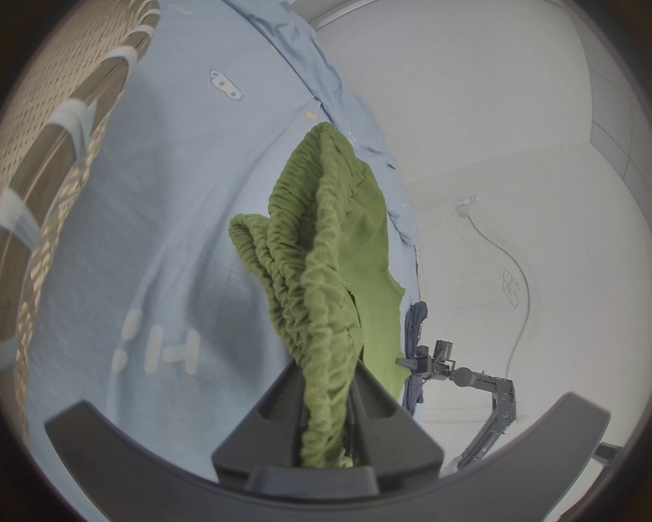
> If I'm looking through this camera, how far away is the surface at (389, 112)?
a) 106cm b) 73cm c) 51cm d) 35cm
a) 106cm
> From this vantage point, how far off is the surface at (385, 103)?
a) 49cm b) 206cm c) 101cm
c) 101cm
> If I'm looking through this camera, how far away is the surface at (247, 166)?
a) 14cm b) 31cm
a) 14cm
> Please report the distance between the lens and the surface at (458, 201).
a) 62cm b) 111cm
b) 111cm
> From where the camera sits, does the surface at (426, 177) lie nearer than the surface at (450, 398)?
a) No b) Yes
a) No
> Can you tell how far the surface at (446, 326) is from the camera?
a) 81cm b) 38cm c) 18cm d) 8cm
a) 81cm
